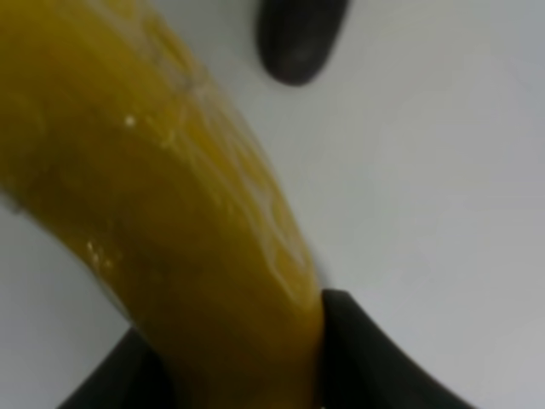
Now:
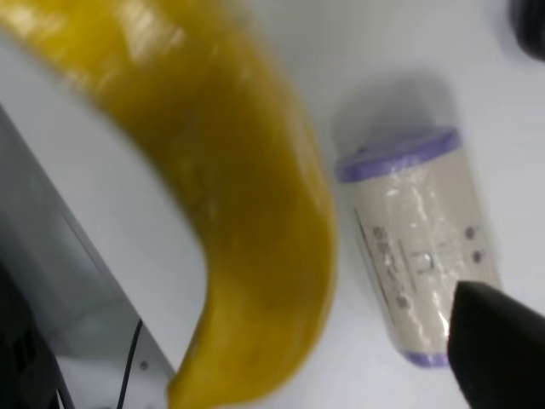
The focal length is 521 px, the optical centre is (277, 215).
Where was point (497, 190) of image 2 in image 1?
[308, 216]
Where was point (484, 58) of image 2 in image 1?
[256, 98]
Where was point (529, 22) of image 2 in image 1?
[276, 59]
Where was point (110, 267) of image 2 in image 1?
out of view
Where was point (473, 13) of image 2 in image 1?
[233, 59]
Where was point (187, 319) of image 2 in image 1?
out of view
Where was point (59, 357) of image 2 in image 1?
out of view
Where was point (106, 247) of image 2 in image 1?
out of view
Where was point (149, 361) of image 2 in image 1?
out of view
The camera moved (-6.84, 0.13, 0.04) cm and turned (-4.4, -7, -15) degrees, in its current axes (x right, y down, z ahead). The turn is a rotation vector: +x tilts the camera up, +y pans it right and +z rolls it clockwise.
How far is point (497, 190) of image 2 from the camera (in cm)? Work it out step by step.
Match in image 1: (308, 216)
Lens distortion: small
With the camera's turn undone = (308, 216) rotated by (4.4, 7, 15) degrees = (376, 193)
Shift in x = 376 - 497 = -121 px
Pixels from centre = 376 - 277 = 99 px
Depth = (focal length * move right - pixels from centre * move ahead) / shift = (521 * (-6.84) - 99 * 0.04) / (-121) = (-3563.64 - 3.96) / (-121) = -3567.6 / (-121) = 29.5 cm
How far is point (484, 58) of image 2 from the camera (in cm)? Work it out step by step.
Match in image 1: (256, 98)
Lens distortion: small
With the camera's turn undone = (256, 98) rotated by (4.4, 7, 15) degrees = (357, 62)
Shift in x = 357 - 484 = -127 px
Pixels from centre = 357 - 277 = 80 px
Depth = (focal length * move right - pixels from centre * move ahead) / shift = (521 * (-6.84) - 80 * 0.04) / (-127) = (-3563.64 - 3.2) / (-127) = -3566.84 / (-127) = 28.1 cm
